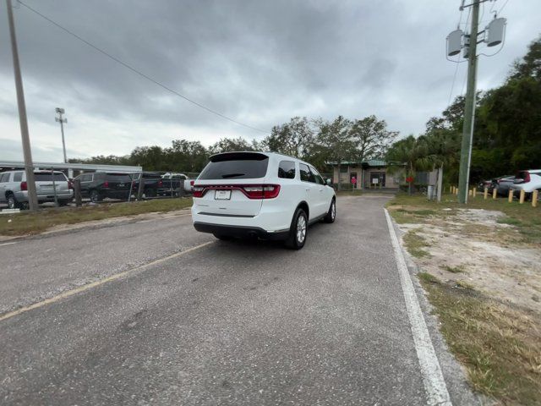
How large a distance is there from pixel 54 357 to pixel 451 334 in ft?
11.6

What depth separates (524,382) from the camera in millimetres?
1953

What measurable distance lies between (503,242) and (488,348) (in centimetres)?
530

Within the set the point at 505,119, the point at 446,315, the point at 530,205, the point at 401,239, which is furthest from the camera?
the point at 505,119

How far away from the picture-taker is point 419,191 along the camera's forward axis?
29016mm

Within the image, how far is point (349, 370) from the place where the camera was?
211 centimetres

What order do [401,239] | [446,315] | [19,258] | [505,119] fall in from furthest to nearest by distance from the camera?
1. [505,119]
2. [401,239]
3. [19,258]
4. [446,315]

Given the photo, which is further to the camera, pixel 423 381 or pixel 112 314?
pixel 112 314

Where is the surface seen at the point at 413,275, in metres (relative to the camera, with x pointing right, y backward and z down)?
(2.20, -4.12, 1.11)

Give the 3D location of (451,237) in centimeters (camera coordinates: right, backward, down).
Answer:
(461, -683, 87)

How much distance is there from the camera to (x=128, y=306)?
311 cm

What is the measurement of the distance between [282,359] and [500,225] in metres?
9.43

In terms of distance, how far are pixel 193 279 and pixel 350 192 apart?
3058cm

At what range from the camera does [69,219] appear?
914 centimetres

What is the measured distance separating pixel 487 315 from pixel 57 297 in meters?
5.00

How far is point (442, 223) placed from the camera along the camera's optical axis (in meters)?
8.87

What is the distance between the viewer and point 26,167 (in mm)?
10500

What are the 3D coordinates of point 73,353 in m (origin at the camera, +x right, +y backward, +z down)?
(-1.69, -2.31, 1.29)

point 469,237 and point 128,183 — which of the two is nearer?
point 469,237

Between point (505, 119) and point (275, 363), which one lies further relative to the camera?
point (505, 119)

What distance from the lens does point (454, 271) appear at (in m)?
4.32

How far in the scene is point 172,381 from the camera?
2.01 meters

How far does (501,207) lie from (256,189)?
548 inches
